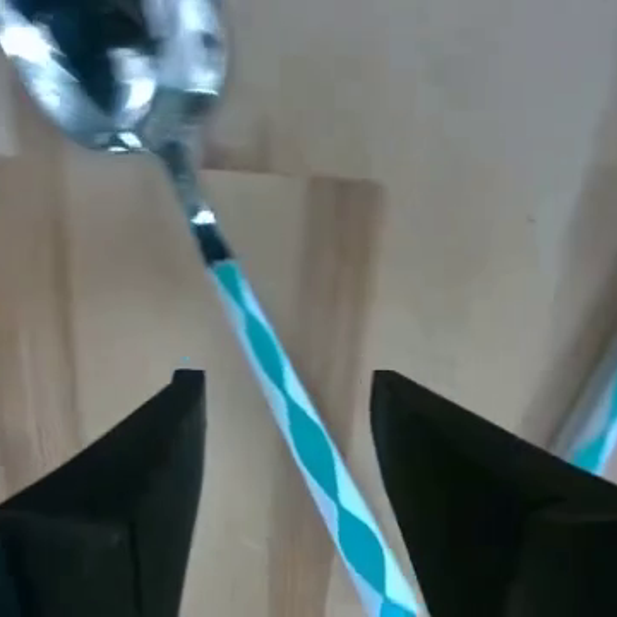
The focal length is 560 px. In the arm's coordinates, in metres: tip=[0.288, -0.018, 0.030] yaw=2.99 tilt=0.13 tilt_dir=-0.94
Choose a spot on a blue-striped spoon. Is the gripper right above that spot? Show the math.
Blue-striped spoon: pixel (261, 350)
Where the gripper would land: (302, 340)
Offset right in the image ≈ -0.010 m
Offset up in the image ≈ 0.000 m
Image right, in the arm's axes = (cos(yaw), sin(yaw)) = (cos(2.99), sin(2.99)) = (-0.989, 0.151)
Image up, in the arm's axes = (-sin(yaw), cos(yaw)) = (-0.151, -0.989)
Move = offset right · image right + offset up · image up = -0.010 · (-0.989, 0.151) + 0.000 · (-0.151, -0.989) = (0.010, -0.002) m
Goal = tip + move = (0.288, -0.018) + (0.010, -0.002) = (0.298, -0.020) m
Distance to move = √(0.010² + (-0.002)²) = 0.010 m
Lined up (within 0.02 m)? 0.010 < 0.02, so yes
